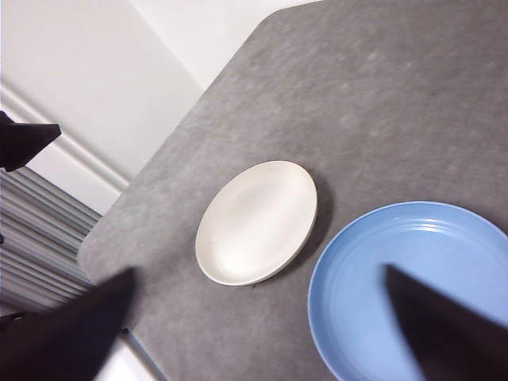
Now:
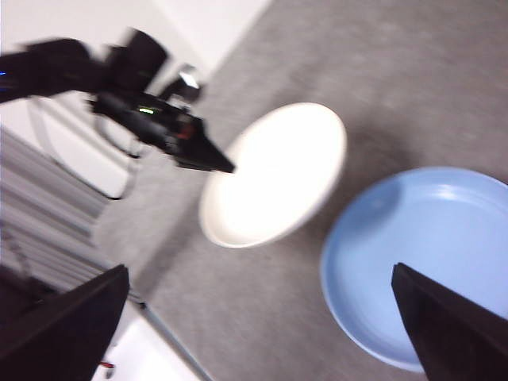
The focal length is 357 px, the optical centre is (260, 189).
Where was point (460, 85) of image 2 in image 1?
[443, 117]
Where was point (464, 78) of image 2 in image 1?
[447, 110]
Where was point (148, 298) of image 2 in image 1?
[132, 324]
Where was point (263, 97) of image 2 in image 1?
[252, 120]
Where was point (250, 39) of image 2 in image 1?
[239, 61]
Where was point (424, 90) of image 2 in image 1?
[408, 120]
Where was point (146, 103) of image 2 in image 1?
moved
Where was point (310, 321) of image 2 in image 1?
[296, 354]
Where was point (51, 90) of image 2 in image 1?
moved
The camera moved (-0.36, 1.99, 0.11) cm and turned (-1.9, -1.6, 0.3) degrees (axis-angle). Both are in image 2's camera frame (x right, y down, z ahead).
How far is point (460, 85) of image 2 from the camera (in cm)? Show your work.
In image 1: (443, 117)
Lens distortion: small
Corrected for the turn = (443, 117) rotated by (1.9, 1.6, -0.3) degrees = (457, 102)
Parallax in y = 102 - 85 = 17 px
Pixels from centre = 102 - 189 = -87 px
Depth = (focal length · move down - pixels from centre · move ahead) / parallax = (357 · 1.99 - (-87) · 0.11) / 17 = (710.43 - (-9.57)) / 17 = 720 / 17 = 42.4 cm
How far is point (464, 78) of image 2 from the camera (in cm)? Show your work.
In image 1: (447, 110)
Lens distortion: small
Corrected for the turn = (447, 110) rotated by (1.9, 1.6, -0.3) degrees = (461, 95)
Parallax in y = 95 - 78 = 17 px
Pixels from centre = 95 - 189 = -94 px
Depth = (focal length · move down - pixels from centre · move ahead) / parallax = (357 · 1.99 - (-94) · 0.11) / 17 = (710.43 - (-10.34)) / 17 = 720.77 / 17 = 42.4 cm
